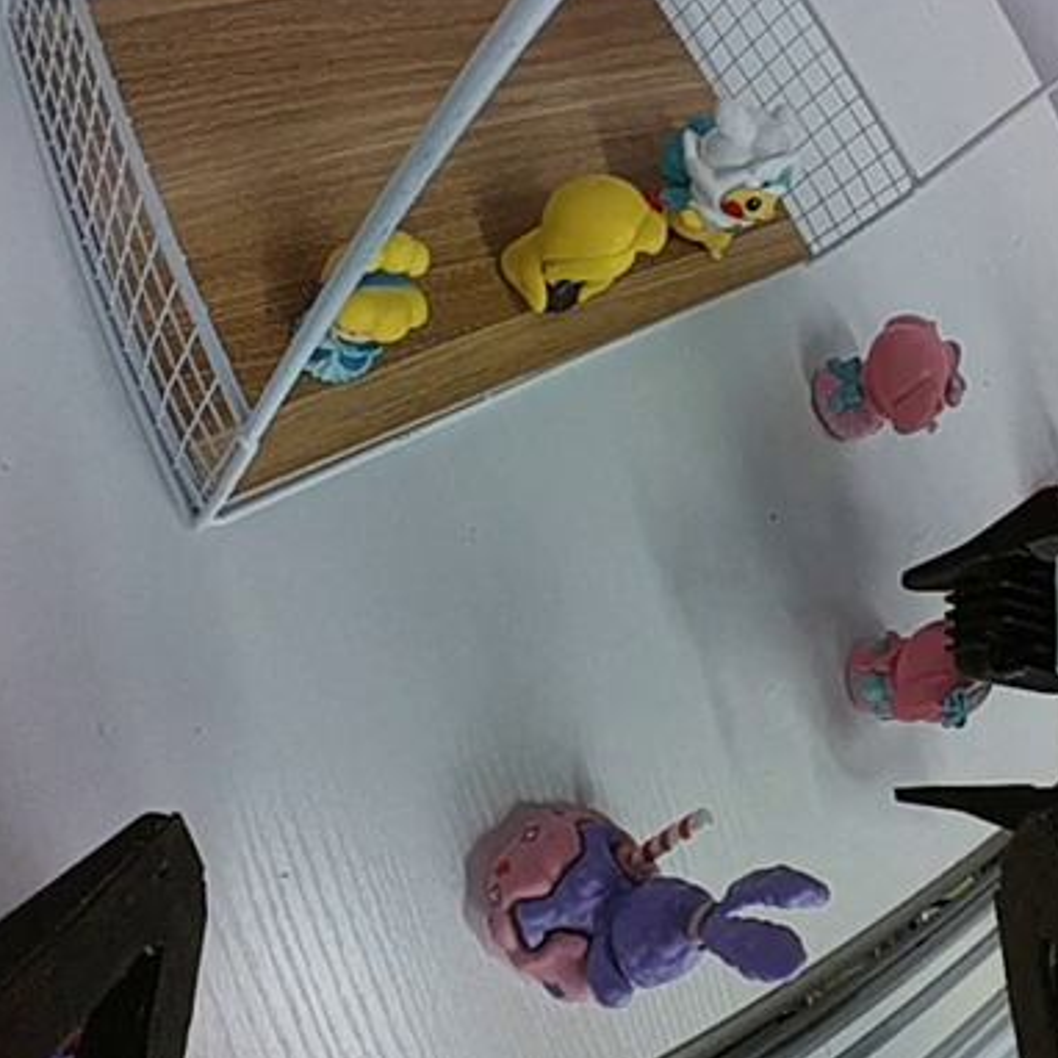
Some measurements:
### To carry the small yellow toy located at [596, 225] over to the small yellowish toy located at [389, 308], should the arm head toward the left side of the frame?
Options: no | yes
yes

### If a sheet slid horizontally across the camera's lens and covered the small yellow toy located at [596, 225] before the small yellowish toy located at [389, 308], which side did it come in from, left or right?
Options: right | left
right

